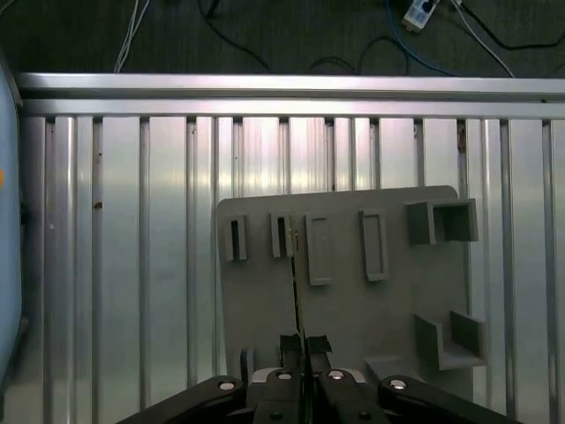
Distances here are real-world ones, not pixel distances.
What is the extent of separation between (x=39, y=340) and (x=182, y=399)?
0.873 ft

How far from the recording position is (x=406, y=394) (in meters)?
0.101

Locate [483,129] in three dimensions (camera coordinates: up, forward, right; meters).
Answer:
(0.079, 0.313, 0.183)

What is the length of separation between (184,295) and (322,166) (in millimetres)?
161

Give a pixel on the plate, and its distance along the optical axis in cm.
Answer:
[353, 309], 29.3 cm

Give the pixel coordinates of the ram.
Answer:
[296,292]

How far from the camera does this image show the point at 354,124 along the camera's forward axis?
0.307 meters

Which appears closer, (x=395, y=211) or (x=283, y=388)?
(x=283, y=388)

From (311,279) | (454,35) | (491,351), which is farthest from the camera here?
(454,35)

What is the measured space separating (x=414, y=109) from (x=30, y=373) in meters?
0.397

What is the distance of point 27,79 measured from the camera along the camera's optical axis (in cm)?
29.1

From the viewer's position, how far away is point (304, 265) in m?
0.289

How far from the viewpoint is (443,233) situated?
0.984 feet

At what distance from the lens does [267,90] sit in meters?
0.303

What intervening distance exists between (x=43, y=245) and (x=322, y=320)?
24.2 centimetres

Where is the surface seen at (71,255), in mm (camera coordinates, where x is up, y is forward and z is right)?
(-32, 292, -177)

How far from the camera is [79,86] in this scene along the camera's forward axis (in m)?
0.294

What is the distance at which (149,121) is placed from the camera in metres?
0.299

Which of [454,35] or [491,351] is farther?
[454,35]
